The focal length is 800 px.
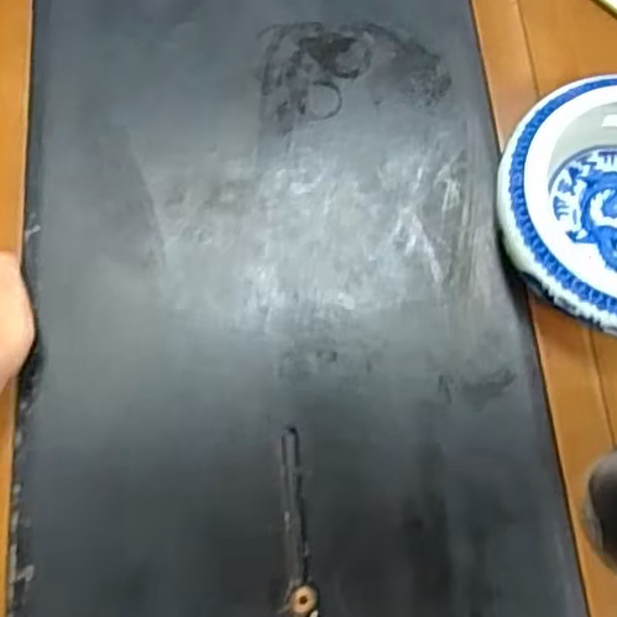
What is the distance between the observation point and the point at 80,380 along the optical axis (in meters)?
0.610

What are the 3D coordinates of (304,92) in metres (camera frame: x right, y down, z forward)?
(-0.004, -0.180, 0.657)

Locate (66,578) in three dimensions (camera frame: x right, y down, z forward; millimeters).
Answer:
(-153, 171, 572)

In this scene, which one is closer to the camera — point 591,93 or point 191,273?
point 591,93

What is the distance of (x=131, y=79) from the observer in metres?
0.672

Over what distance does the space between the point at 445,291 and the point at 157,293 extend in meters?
0.216

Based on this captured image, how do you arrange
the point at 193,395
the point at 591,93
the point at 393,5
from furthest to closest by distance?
the point at 393,5, the point at 193,395, the point at 591,93

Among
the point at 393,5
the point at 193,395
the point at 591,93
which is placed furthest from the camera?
the point at 393,5

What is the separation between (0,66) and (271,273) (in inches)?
11.31

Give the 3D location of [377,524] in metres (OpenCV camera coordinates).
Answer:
(0.049, 0.148, 0.573)

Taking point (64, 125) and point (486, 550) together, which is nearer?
point (486, 550)

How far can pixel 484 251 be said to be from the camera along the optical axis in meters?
0.602

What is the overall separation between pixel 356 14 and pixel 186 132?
17.7 centimetres

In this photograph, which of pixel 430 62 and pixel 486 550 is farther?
pixel 430 62

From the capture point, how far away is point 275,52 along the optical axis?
0.664m

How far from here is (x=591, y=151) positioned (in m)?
0.590

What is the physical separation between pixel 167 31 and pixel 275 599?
1.475ft

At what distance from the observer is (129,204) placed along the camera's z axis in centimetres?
64.3

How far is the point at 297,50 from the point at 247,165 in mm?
111

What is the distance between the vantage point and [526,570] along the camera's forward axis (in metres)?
0.546

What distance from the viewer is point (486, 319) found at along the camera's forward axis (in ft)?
1.944

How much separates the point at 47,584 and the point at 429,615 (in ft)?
0.814

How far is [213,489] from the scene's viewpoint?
0.588 meters
